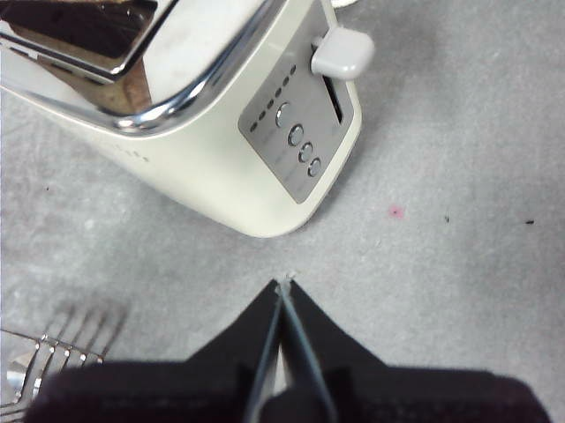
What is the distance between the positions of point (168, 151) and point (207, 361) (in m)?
0.137

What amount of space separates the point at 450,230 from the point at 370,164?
8.4 cm

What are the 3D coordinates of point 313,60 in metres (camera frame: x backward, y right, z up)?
(-0.213, 0.013, 0.080)

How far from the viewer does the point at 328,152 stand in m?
0.285

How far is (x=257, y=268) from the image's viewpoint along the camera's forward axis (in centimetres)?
33.1

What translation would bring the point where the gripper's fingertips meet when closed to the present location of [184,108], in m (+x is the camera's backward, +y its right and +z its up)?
(-0.043, -0.046, 0.071)

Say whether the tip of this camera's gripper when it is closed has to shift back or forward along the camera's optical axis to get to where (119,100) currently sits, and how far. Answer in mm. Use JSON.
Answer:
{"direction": "forward", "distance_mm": 50}

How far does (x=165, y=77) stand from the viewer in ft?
0.589

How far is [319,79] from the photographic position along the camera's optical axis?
0.234 metres

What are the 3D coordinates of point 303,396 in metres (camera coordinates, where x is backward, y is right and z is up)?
(-0.091, 0.003, -0.043)

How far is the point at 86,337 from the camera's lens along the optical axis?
360 mm

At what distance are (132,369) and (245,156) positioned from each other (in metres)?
0.165

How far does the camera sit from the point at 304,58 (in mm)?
215

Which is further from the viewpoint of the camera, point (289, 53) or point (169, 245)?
point (169, 245)

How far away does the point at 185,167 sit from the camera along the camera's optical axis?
207 mm

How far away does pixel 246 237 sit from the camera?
345mm

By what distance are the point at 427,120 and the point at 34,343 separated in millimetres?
410

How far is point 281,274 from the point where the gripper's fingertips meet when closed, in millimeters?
191

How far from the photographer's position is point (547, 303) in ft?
0.844

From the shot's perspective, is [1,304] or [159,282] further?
[1,304]

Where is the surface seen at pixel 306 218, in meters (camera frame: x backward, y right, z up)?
(-0.303, 0.013, -0.006)

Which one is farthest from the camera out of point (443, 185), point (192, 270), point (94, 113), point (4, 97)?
point (4, 97)

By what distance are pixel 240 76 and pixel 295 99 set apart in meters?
0.047

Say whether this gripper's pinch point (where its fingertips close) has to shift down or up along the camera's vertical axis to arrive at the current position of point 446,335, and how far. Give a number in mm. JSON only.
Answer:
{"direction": "down", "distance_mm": 59}

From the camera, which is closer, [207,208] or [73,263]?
[207,208]

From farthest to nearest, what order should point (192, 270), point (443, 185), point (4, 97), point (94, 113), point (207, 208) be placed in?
1. point (4, 97)
2. point (192, 270)
3. point (443, 185)
4. point (207, 208)
5. point (94, 113)

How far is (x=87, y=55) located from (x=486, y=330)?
28.4 centimetres
